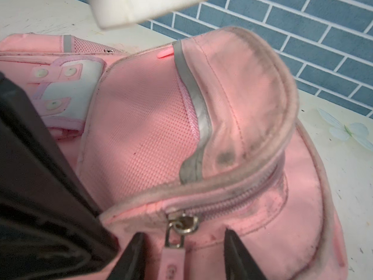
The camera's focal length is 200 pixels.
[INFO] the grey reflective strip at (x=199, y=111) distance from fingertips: 6.3 cm
